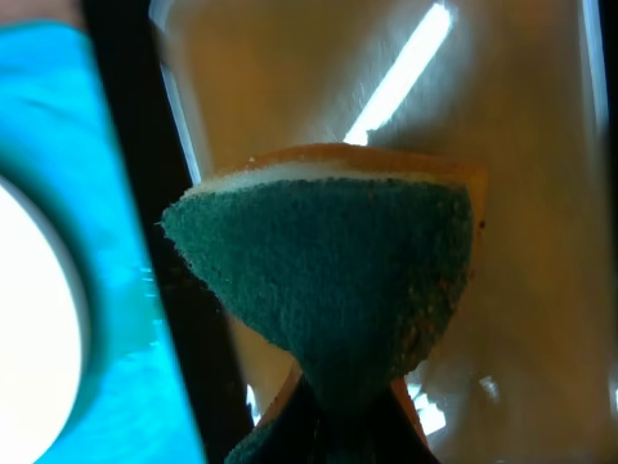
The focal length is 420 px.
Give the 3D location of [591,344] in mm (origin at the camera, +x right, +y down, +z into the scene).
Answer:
(124, 49, 172)

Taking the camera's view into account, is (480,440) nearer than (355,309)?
No

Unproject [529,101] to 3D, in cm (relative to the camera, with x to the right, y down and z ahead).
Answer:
(8.7, -5.2, 15.7)

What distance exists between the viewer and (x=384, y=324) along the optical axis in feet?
0.22

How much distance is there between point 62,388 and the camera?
0.23 m

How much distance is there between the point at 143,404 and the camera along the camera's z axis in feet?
0.74

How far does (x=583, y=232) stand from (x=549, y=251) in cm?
1.6

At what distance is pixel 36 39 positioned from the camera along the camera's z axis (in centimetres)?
18.9

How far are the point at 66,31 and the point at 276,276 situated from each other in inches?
6.95

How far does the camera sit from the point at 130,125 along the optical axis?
7.51 inches

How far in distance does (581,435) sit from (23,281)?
276 millimetres

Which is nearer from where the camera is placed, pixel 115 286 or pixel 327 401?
pixel 327 401

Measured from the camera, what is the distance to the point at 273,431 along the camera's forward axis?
0.06m

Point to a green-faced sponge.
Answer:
(334, 279)

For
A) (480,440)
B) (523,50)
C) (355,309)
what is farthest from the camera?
(480,440)

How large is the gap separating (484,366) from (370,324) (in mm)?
143

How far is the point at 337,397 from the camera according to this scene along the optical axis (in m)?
0.07

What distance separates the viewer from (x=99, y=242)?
0.696 ft
